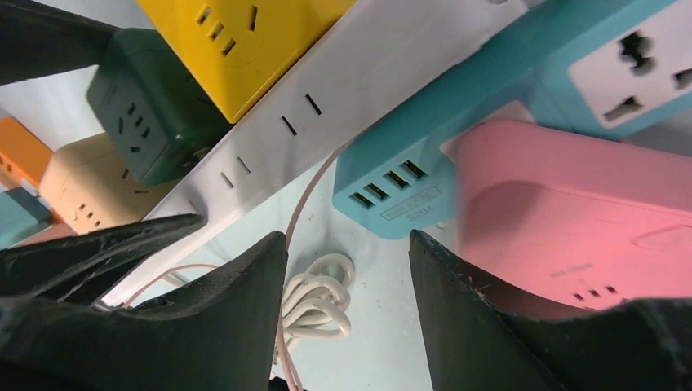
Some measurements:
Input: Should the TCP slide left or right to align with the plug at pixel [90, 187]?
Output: left
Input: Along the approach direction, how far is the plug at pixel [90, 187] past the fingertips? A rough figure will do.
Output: 0.04 m
